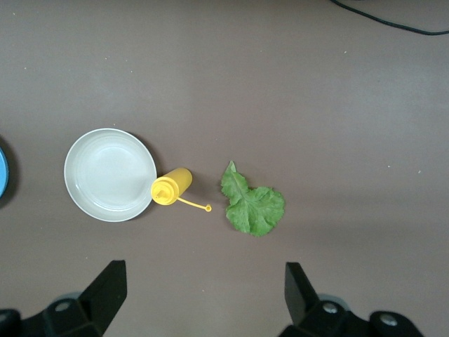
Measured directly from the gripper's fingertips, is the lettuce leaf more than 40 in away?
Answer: No.
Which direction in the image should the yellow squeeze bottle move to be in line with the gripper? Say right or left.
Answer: Right.
